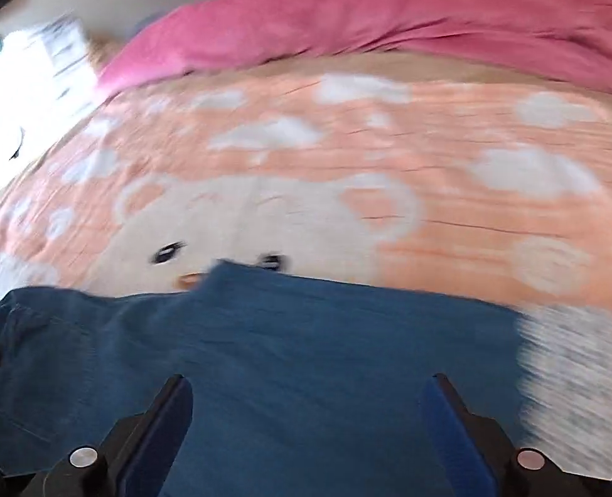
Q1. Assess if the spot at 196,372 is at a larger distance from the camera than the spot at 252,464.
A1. Yes

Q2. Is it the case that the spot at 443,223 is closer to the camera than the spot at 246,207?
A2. Yes

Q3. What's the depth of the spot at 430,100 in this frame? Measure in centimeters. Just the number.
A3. 49.2

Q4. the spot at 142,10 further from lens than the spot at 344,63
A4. Yes

